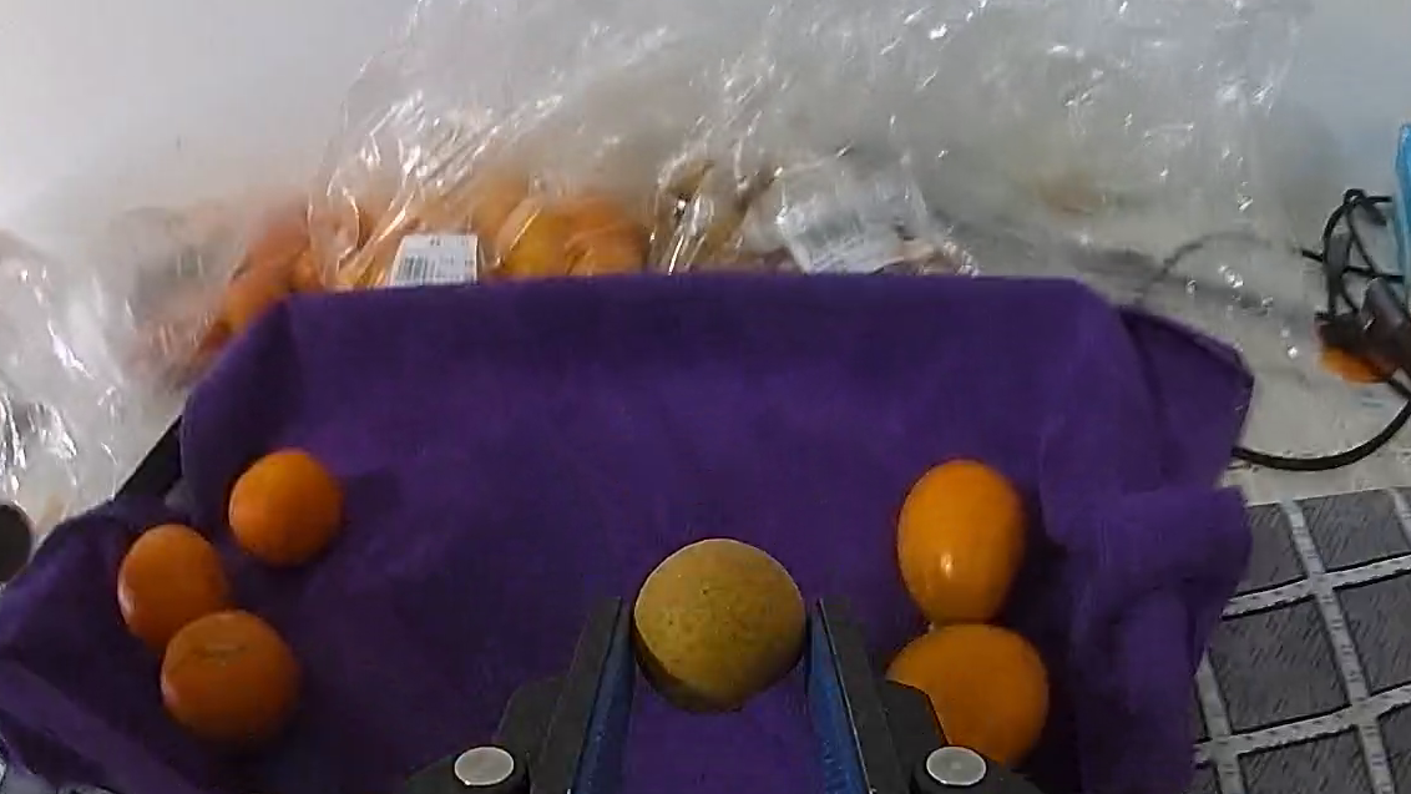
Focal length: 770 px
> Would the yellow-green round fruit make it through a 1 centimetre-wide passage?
no
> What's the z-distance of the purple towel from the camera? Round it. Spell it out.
twenty-five centimetres
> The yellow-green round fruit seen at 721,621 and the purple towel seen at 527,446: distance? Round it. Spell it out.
sixteen centimetres
